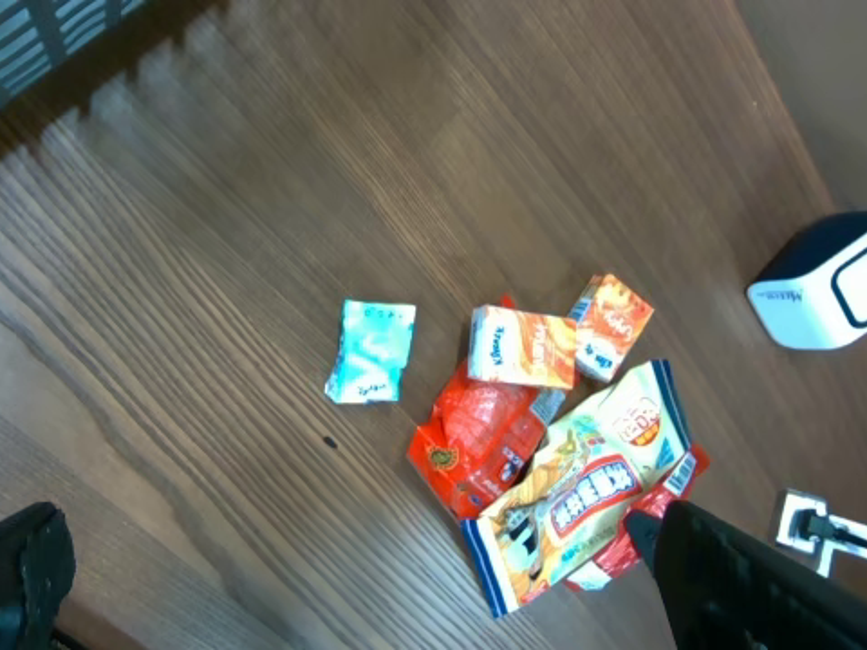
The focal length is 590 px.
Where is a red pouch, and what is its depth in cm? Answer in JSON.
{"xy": [481, 434], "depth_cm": 43.2}
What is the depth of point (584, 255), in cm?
48.7
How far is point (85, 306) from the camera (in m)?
0.368
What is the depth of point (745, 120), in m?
0.527
